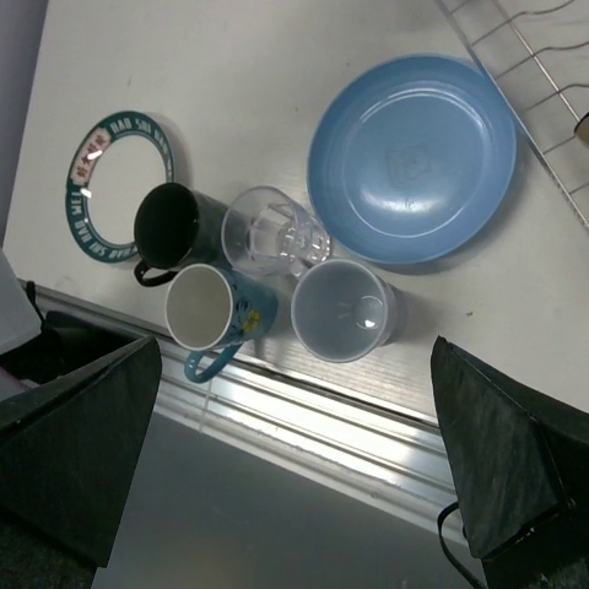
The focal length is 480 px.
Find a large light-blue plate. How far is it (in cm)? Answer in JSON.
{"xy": [414, 152], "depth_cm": 46.9}
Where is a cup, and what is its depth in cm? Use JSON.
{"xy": [217, 309], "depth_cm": 48.2}
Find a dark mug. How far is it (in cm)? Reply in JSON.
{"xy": [176, 221], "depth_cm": 53.5}
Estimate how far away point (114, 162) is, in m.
0.652
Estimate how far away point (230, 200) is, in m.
0.570
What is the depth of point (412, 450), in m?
0.455
